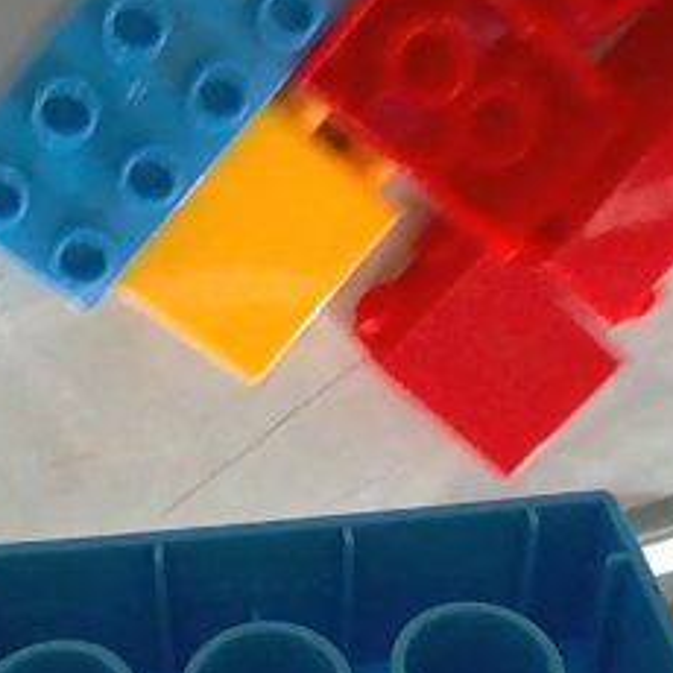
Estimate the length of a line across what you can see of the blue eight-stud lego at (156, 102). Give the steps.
Physical size ≈ 3.1 cm
Opposite edges: (58, 24), (222, 156)
Size in the image = √((222 − 58)² + (156 − 24)²) = 211 px
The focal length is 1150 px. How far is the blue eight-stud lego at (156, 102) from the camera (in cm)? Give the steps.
Depth = focal length × physical size ÷ size in the image = 1150 × 3.1 ÷ 211 = 16.9 cm
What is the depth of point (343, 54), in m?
0.174
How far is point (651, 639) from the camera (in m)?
0.088
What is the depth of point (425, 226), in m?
0.205
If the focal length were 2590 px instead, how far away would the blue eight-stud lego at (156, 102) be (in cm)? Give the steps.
Depth = focal length × physical size ÷ size in the image = 2590 × 3.1 ÷ 211 = 38.1 cm
